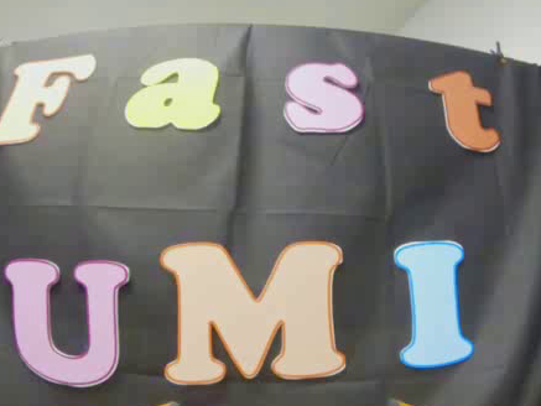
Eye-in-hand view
the spot at pixel (518, 207) depth estimate = 83.9 centimetres
estimated depth of the spot at pixel (263, 202) = 79.8 centimetres
the spot at pixel (307, 4) behind the spot at pixel (19, 289) (depth) = 139.3 centimetres
the spot at pixel (15, 397) vs the spot at pixel (327, 53) closest = the spot at pixel (15, 397)
